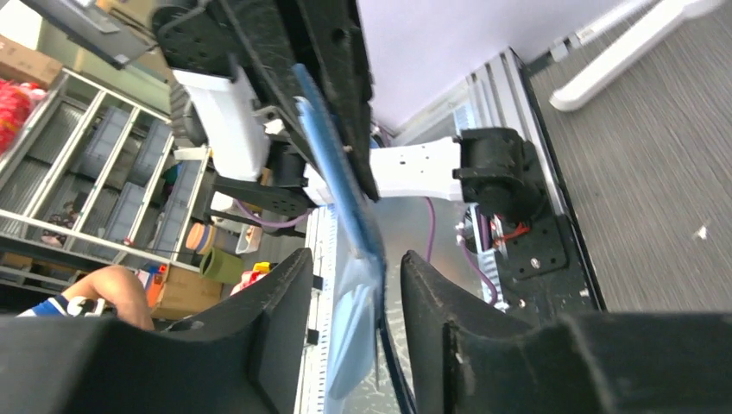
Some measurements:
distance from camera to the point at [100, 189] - 328.6 centimeters
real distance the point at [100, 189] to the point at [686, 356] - 401.8 centimeters
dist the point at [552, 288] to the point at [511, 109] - 29.5 centimeters
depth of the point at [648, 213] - 39.2 centimeters
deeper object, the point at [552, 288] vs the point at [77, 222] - The point at [77, 222]
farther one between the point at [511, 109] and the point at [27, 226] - The point at [27, 226]
